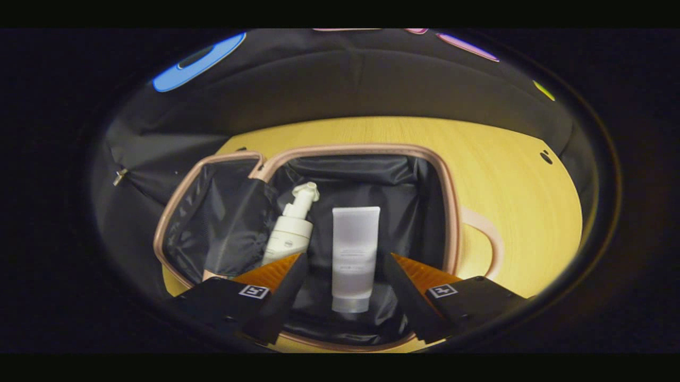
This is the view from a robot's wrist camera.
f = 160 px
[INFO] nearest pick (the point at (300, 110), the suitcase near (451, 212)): suitcase near (451, 212)
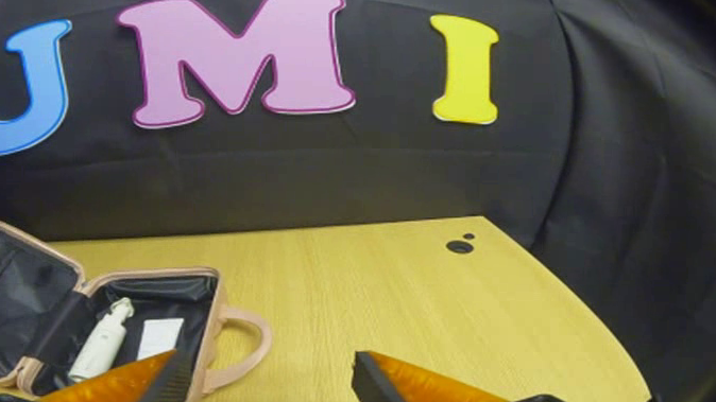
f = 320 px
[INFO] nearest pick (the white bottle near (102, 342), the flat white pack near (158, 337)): white bottle
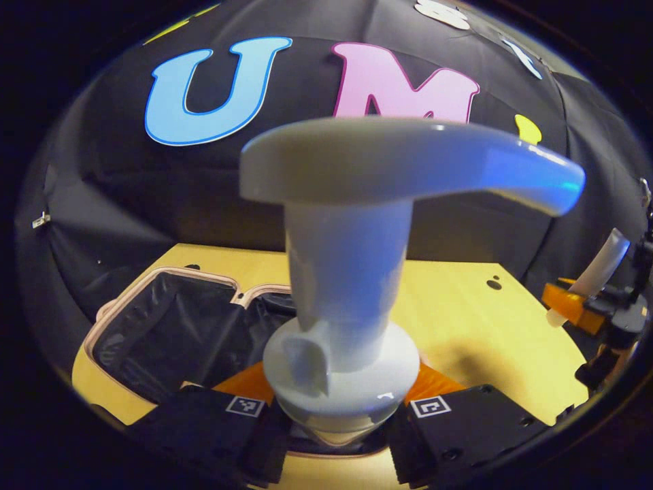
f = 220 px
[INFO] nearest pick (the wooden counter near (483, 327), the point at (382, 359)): point at (382, 359)
